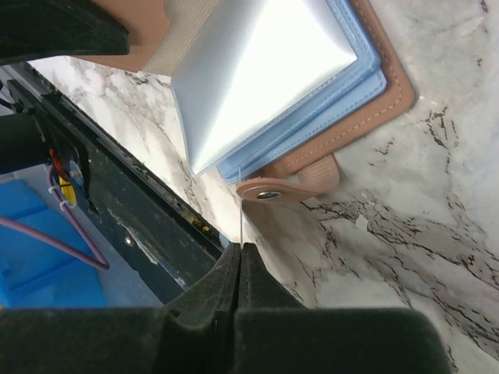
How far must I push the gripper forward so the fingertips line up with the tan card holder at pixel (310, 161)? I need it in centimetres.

2.6 cm

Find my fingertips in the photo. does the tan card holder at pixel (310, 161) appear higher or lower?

higher

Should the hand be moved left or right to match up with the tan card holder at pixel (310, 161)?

right

